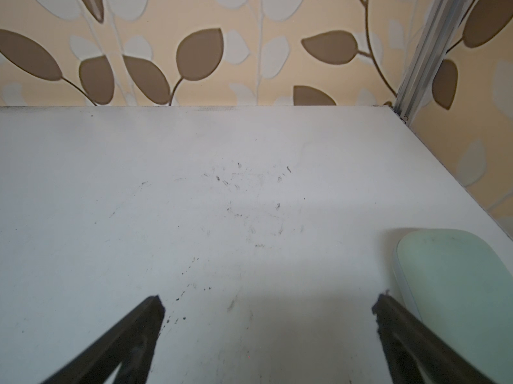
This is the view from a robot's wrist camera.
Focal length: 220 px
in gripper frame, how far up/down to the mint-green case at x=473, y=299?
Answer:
41 mm down
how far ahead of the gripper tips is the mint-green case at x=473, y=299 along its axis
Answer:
33 mm
